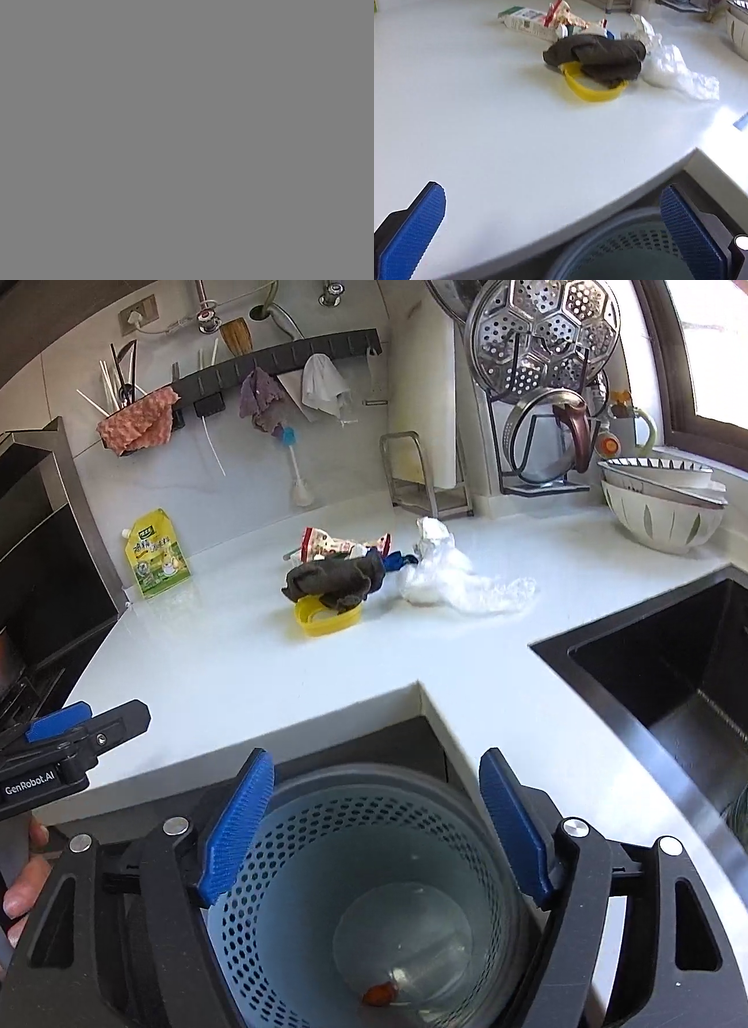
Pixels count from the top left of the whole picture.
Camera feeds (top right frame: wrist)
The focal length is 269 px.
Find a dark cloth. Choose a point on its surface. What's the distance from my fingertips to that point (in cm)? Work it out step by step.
Where the fingertips would meet: at (553, 179), depth ≈ 13.1 cm
Dark cloth: at (597, 55), depth ≈ 30.7 cm
Forward = object depth - fingertip depth = 30.7 - 13.1 = 17.6 cm
Right of the fingertips ≈ 5.2 cm
Down from the fingertips ≈ -9.7 cm
Straight-line distance = √(forward² + right² + down²) = √(17.6² + 5.2² + (-9.7)²) = 20.8 cm
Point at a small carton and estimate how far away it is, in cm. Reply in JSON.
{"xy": [527, 20], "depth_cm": 41.9}
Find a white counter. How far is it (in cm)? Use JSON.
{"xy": [422, 123], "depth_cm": 24.6}
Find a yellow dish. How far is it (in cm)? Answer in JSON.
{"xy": [589, 91], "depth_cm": 30.1}
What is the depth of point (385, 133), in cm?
22.8
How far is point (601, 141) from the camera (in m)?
0.258
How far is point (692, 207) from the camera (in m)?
0.086
